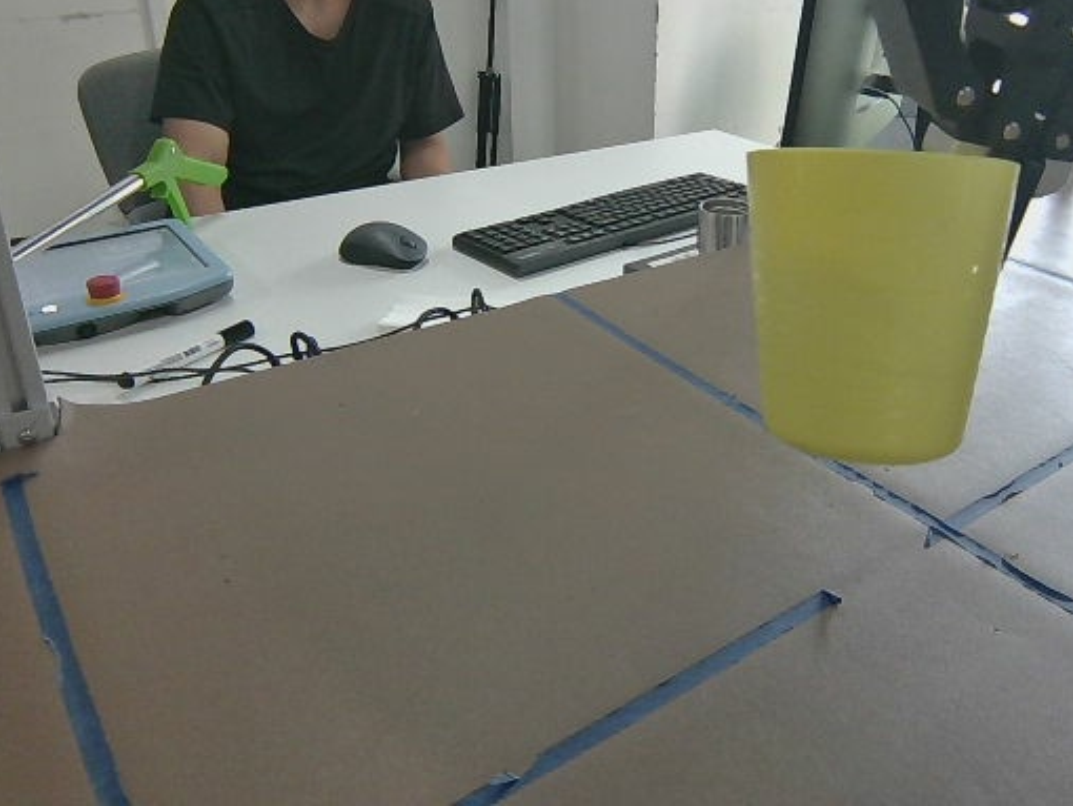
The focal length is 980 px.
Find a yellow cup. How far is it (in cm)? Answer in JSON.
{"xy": [876, 243], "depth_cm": 24.7}
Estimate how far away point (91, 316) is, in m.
0.94
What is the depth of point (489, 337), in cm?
75.0
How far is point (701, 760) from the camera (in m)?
0.39
